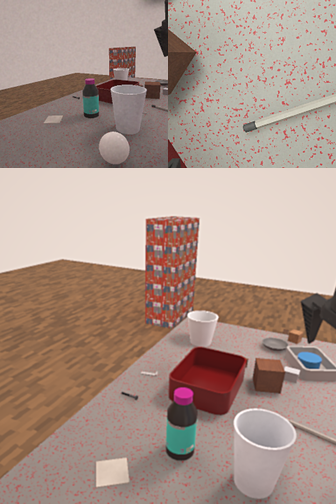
is the camera less than 400mm away from the pencil at column 313, row 105
True or false?
true
is the camera less than 400mm away from the surface at column 280, row 130
True or false?
true
is the camera less than 720mm away from the surface at column 219, row 44
True or false?
true
is the camera less than 500mm away from the surface at column 227, row 137
True or false?
true
is the camera less than 420mm away from the surface at column 308, row 9
True or false?
true
